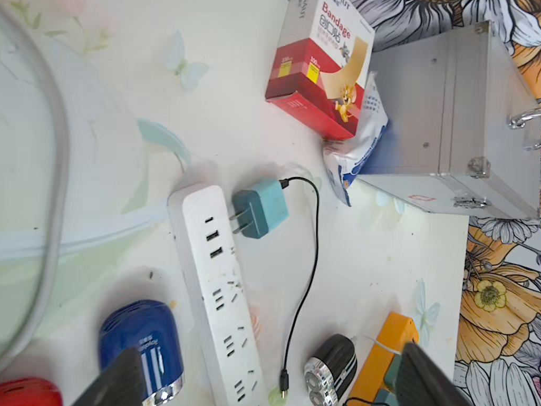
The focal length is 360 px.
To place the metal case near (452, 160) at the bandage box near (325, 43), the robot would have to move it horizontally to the left in the image.
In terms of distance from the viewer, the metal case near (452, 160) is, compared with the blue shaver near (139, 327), farther.
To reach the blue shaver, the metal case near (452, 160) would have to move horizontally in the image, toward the left.
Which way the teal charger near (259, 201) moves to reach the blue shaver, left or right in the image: left.
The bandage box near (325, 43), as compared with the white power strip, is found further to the right in the image.
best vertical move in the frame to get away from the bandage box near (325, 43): down
